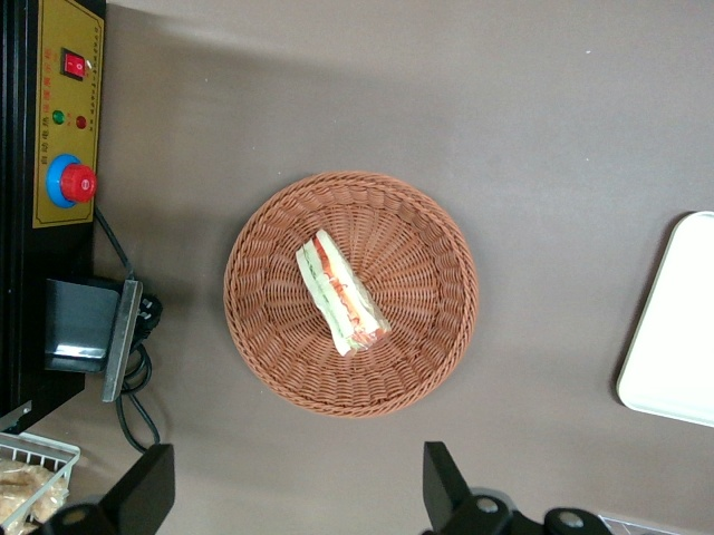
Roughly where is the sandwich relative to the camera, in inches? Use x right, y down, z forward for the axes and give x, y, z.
(-0.7, 1.0, 17.8)
